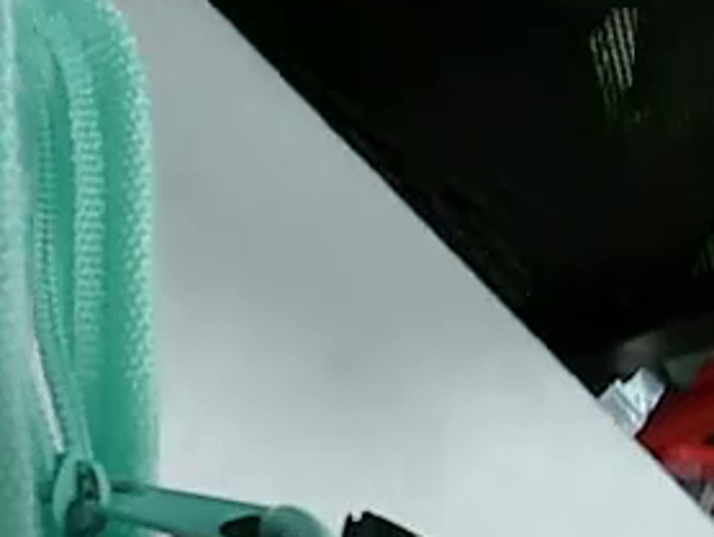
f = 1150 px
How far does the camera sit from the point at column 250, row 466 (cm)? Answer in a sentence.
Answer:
The point at column 250, row 466 sits 35.7 cm from the camera.
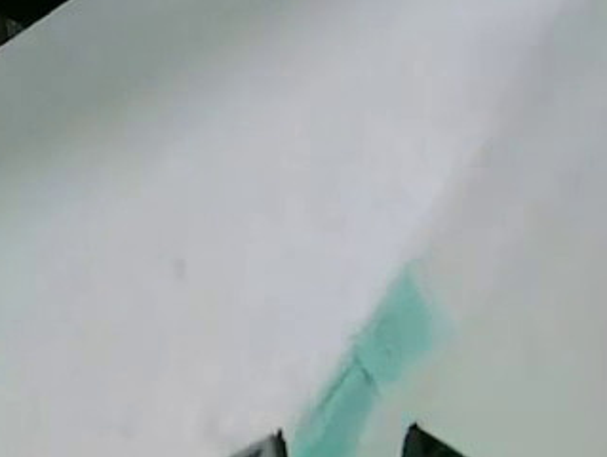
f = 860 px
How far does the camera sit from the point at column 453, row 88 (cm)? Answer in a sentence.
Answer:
The point at column 453, row 88 sits 27.0 cm from the camera.
